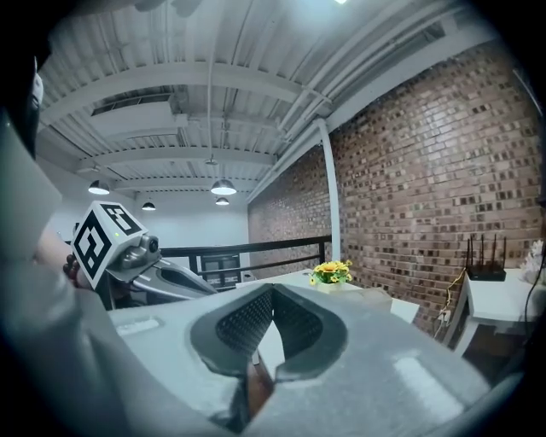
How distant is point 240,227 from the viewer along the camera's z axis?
5623 mm

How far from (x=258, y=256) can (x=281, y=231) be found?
2.153 m

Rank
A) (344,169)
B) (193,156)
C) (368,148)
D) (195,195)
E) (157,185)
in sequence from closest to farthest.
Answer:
(368,148)
(344,169)
(193,156)
(157,185)
(195,195)

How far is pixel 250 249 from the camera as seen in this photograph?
45.56 inches

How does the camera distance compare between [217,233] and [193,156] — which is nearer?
[193,156]

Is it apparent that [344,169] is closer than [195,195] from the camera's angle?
Yes

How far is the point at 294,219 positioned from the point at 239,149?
2.024 m

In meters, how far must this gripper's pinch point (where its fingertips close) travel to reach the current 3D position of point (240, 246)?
1.077

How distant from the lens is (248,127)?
203.6 cm

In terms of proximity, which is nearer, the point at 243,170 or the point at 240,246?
the point at 240,246

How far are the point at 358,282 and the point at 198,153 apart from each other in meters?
3.468

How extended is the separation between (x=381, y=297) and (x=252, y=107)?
8.151ft

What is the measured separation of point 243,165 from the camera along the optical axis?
3.457m

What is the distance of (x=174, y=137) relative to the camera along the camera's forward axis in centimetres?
189.2

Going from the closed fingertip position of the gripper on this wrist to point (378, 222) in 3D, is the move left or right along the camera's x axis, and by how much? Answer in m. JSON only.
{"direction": "right", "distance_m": 0.987}

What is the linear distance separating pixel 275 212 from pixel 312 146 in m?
1.749

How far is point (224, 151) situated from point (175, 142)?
1.077 m

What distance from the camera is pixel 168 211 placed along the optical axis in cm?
438.9

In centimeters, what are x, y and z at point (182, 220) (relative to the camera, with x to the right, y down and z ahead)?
(-377.4, 0.1, 460.9)

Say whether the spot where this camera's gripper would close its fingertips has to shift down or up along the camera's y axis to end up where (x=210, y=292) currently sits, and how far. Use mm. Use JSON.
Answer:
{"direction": "down", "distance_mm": 41}

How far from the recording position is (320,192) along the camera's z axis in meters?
1.769

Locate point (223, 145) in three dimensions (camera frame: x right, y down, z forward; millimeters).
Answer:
(-1107, -1627, 2471)

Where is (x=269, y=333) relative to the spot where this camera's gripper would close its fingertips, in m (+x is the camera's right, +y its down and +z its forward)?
(-0.013, 0.336, 0.257)

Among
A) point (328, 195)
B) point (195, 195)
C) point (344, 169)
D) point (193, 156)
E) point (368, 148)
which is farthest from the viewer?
point (195, 195)

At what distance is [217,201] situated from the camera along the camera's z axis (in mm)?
4359

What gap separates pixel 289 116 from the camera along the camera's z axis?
1425mm

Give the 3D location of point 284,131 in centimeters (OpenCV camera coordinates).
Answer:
(15.6, -147.3, 190.1)
